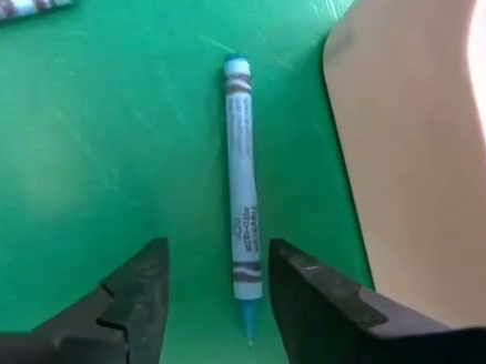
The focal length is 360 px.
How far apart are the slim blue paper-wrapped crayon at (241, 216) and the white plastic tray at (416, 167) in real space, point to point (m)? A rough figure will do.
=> ~0.05 metres
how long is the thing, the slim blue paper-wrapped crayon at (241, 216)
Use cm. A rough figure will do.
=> ~9 centimetres
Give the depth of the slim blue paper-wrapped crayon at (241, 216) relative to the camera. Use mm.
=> ~116 millimetres
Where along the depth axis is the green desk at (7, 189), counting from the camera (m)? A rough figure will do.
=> ~0.11 metres
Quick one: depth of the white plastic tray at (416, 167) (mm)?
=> ~95 millimetres
